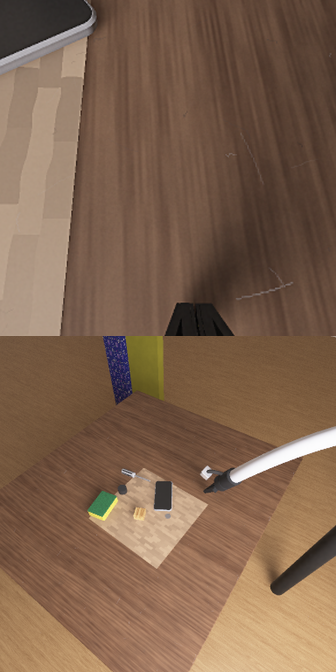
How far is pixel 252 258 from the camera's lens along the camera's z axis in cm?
13.1

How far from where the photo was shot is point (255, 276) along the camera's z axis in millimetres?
128

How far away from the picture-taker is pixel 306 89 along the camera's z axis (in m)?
0.171

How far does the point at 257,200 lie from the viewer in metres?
0.142

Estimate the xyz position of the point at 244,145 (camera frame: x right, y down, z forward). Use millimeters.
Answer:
(37, -11, 153)

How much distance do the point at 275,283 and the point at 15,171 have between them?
11.8cm

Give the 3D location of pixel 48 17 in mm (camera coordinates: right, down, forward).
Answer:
(-60, -76, 163)

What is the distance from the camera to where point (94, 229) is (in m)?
0.130

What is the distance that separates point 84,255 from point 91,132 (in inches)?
2.21

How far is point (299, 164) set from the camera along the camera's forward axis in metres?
0.151

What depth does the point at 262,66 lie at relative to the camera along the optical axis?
175 millimetres

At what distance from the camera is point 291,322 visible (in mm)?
122

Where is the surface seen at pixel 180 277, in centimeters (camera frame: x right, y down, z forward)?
(0.5, 4.3, 12.5)

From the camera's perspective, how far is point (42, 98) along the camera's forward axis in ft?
0.502
